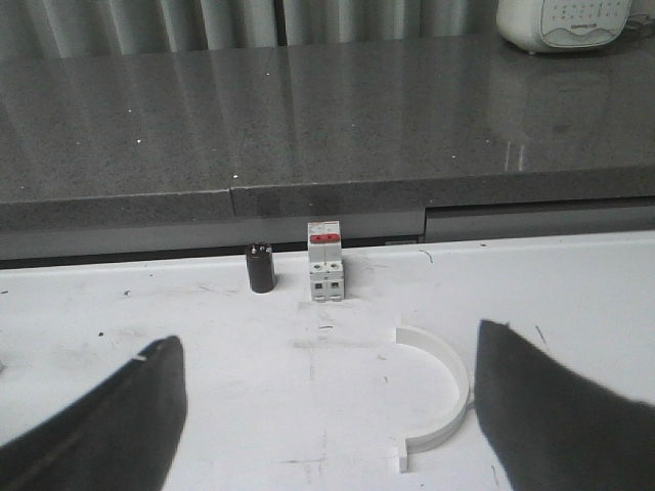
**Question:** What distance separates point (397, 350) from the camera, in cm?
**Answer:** 48.3 cm

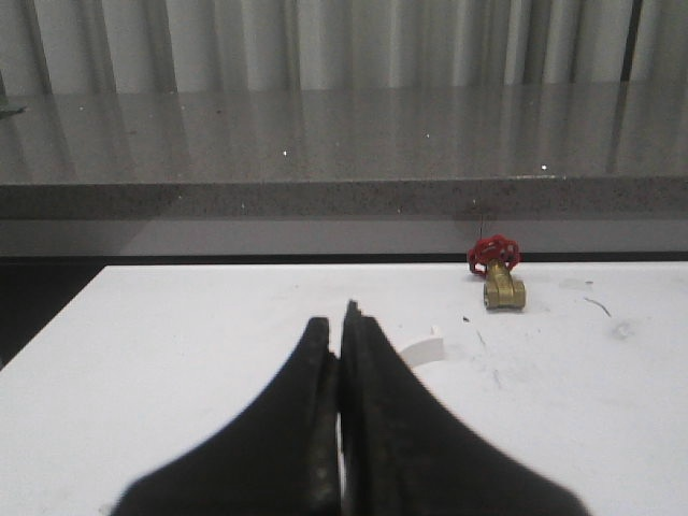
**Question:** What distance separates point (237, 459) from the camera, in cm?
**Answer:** 6.6 cm

